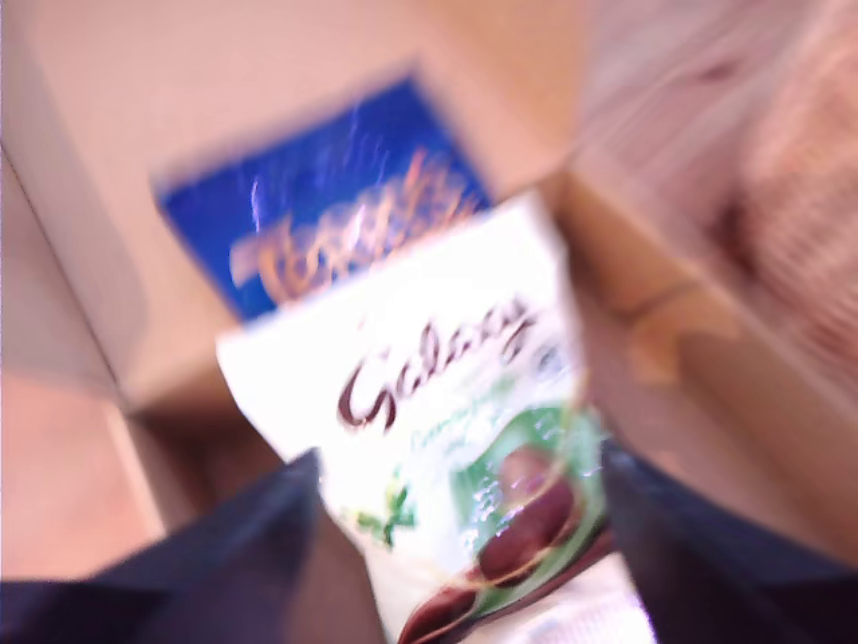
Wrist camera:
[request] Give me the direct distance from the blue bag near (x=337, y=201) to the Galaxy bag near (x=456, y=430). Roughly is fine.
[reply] Close to 9 centimetres.
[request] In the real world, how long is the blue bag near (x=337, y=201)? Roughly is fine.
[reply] 10 centimetres.
